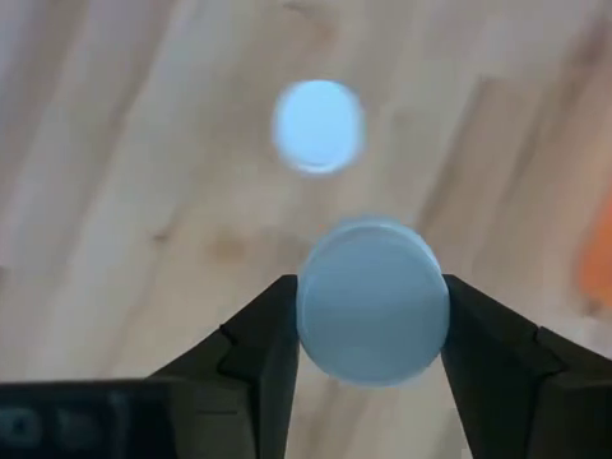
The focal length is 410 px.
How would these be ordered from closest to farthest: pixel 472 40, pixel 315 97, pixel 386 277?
pixel 386 277 < pixel 315 97 < pixel 472 40

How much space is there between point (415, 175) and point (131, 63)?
182 millimetres

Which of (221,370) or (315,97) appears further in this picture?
(315,97)

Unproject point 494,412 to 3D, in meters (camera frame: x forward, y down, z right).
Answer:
(0.074, 0.034, 0.035)

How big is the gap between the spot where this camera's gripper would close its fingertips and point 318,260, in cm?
2.2

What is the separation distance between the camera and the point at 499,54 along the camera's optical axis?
0.25 m

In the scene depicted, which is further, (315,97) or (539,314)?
(539,314)

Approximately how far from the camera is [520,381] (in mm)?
65

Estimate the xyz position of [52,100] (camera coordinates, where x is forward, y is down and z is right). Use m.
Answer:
(0.254, -0.076, -0.149)

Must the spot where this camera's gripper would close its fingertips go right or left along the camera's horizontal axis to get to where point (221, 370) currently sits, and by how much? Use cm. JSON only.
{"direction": "left", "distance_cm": 3.1}

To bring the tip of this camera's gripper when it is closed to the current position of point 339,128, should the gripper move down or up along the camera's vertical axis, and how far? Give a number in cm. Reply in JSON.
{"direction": "up", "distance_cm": 6.2}

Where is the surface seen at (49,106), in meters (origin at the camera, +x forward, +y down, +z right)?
(0.254, -0.073, -0.151)

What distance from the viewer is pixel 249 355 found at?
0.07 meters

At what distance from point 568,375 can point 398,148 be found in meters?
0.21

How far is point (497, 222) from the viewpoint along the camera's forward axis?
0.836 feet

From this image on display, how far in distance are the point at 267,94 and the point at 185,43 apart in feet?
0.19

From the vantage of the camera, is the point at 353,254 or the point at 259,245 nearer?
the point at 353,254

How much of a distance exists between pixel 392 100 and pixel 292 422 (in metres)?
0.21

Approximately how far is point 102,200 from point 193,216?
54 millimetres

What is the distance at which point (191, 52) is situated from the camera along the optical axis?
25.1cm

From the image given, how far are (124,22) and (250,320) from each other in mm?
241

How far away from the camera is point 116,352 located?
26.3cm

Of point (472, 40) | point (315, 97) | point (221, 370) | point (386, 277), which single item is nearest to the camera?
point (221, 370)

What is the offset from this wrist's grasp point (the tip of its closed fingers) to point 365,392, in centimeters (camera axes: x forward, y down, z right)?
(15.1, 8.4, 1.9)

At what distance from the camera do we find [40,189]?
256 mm

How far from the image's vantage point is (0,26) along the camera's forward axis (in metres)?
0.25

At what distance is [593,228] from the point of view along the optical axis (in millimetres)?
254
